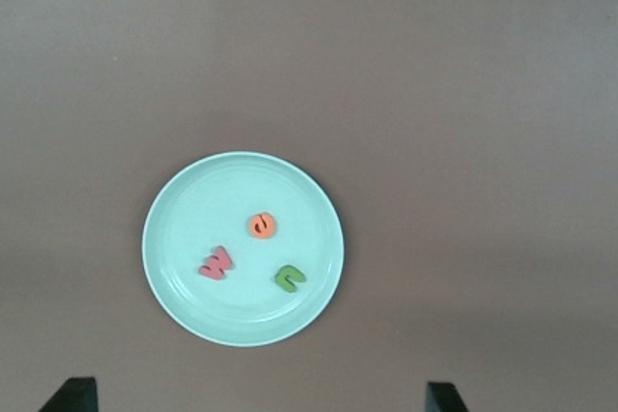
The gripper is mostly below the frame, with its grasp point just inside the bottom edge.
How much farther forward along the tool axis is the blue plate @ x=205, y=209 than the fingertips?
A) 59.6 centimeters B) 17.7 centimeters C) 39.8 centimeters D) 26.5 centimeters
C

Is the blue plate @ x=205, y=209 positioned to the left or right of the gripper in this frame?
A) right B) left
B

